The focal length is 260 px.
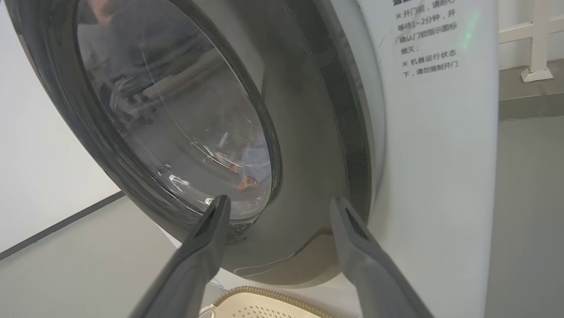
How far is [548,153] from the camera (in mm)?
618

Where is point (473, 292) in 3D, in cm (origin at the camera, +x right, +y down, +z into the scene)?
(16.0, 11.1, 21.1)

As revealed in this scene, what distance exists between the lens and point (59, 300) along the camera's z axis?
2.685ft

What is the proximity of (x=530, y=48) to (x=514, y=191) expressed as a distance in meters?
0.428

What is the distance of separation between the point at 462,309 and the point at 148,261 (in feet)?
2.911

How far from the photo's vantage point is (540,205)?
518 millimetres

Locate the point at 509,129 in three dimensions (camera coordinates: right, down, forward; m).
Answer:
(0.647, -0.085, 0.727)

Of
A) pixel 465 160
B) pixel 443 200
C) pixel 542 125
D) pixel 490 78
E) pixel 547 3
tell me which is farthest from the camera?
pixel 542 125

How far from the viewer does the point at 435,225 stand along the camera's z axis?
18.9 cm

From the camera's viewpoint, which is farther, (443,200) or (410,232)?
(410,232)

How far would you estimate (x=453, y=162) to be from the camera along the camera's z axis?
0.518ft

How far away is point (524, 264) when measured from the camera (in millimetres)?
441

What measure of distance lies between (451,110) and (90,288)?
1106 millimetres

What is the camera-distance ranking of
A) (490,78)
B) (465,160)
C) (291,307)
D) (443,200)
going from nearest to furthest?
(490,78)
(465,160)
(443,200)
(291,307)

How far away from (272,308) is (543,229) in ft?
1.743

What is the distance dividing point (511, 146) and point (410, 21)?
78.1 centimetres

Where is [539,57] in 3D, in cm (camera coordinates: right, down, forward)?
(69.9, -27.7, 68.1)

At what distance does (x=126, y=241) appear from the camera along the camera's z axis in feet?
3.237

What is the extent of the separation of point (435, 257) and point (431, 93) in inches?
5.48

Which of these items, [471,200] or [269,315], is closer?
[471,200]

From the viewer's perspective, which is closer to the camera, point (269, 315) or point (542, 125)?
point (269, 315)

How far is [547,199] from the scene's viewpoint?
20.61 inches

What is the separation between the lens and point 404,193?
18.7cm
